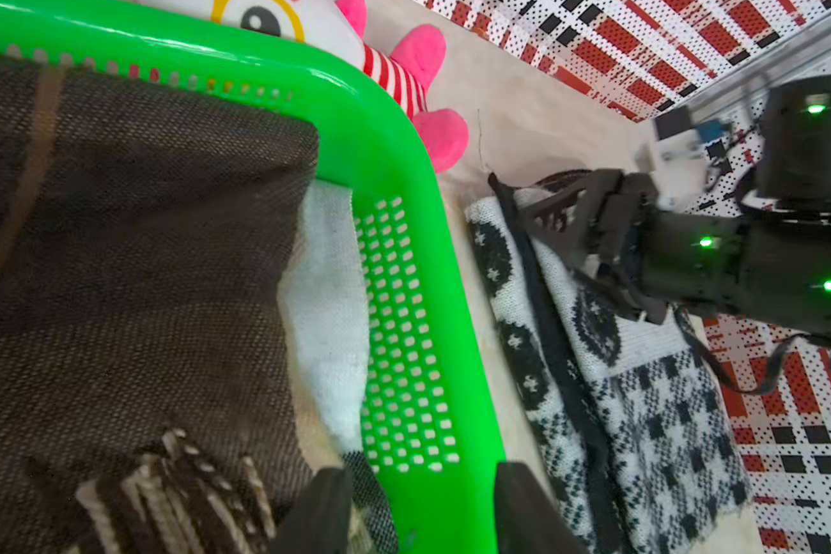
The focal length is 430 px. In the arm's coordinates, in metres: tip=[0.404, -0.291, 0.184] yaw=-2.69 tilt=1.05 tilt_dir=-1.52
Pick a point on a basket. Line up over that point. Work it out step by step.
Basket: pixel (65, 30)
Going straight down, the gripper lands at: (273, 478)
Gap right in the picture ≈ -0.109 m
Gap up in the picture ≈ 0.146 m
Picture right, in the arm's axes = (cos(yaw), sin(yaw)) = (cos(-2.69), sin(-2.69)) = (-0.900, -0.436)
Picture up, in the arm's axes = (-sin(yaw), cos(yaw)) = (0.436, -0.900)
Move = gap right · picture right + gap up · picture up = -0.109 · (-0.900, -0.436) + 0.146 · (0.436, -0.900) = (0.162, -0.084) m
New position = tip + move = (0.404, -0.291) + (0.162, -0.084) = (0.566, -0.375) m
Distance to move = √(0.162² + (-0.084)²) = 0.182 m
Lined up already (within 0.02 m)? 0.182 ≥ 0.02, so no
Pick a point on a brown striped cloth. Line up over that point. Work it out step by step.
Brown striped cloth: pixel (99, 263)
Going straight down, the gripper lands at: (273, 478)
Gap right in the picture ≈ -0.077 m
Gap up in the picture ≈ 0.072 m
Picture right, in the arm's axes = (cos(yaw), sin(yaw)) = (cos(-2.69), sin(-2.69)) = (-0.900, -0.436)
Picture up, in the arm's axes = (-sin(yaw), cos(yaw)) = (0.436, -0.900)
Move = gap right · picture right + gap up · picture up = -0.077 · (-0.900, -0.436) + 0.072 · (0.436, -0.900) = (0.101, -0.031) m
New position = tip + move = (0.404, -0.291) + (0.101, -0.031) = (0.505, -0.322) m
Distance to move = √(0.101² + (-0.031)²) = 0.106 m
Lined up already (within 0.02 m)? 0.106 ≥ 0.02, so no
